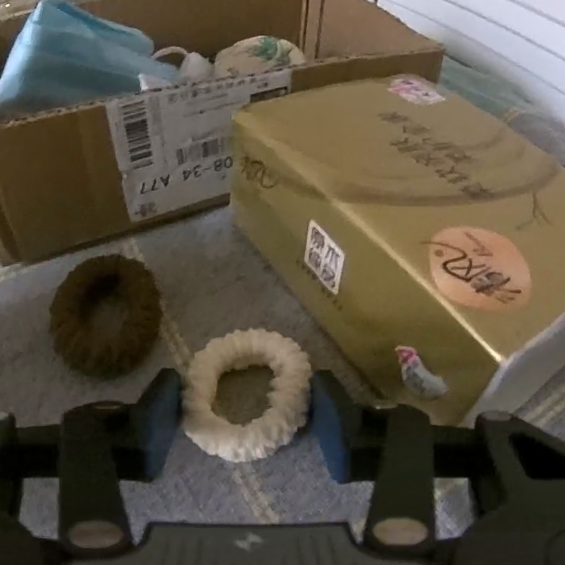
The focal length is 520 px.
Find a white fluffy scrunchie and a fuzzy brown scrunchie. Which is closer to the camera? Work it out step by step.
White fluffy scrunchie: at (224, 440), depth: about 14.4 cm
Fuzzy brown scrunchie: at (92, 351), depth: about 16.6 cm
Depths: 14.4 < 16.6
Closer to the camera: white fluffy scrunchie
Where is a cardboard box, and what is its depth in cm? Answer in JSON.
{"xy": [452, 257], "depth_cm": 12.8}
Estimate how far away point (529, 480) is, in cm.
6.4
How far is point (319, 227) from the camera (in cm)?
16.1
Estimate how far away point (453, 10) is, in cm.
39.3
